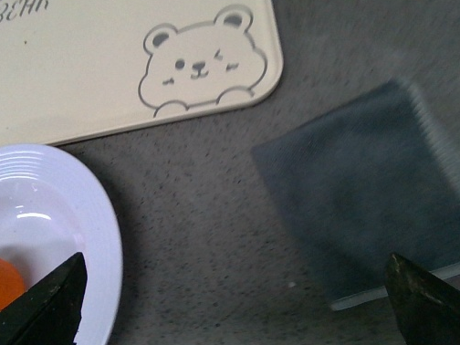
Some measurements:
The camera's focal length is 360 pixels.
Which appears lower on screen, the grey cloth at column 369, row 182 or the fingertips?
the fingertips
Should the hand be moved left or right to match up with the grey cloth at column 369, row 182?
right
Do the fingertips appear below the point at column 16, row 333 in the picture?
no
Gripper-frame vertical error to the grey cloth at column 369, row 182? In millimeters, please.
52 mm down
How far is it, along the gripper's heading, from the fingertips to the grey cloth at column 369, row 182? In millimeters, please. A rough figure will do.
132 mm
